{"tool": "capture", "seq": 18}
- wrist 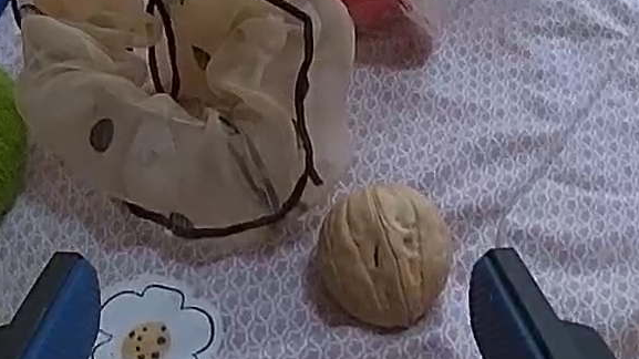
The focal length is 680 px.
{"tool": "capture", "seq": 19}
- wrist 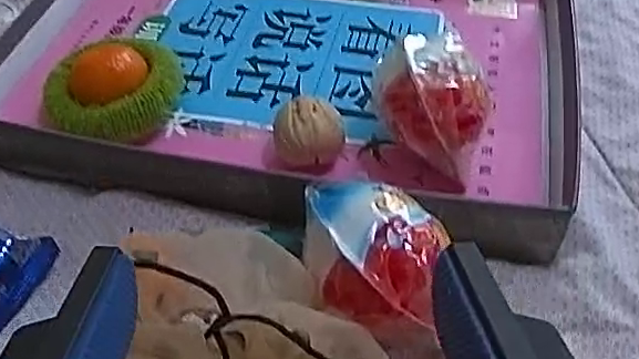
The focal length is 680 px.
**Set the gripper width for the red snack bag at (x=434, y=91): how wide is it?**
around 46 millimeters

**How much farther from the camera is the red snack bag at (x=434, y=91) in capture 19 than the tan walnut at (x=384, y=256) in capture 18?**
124 millimeters

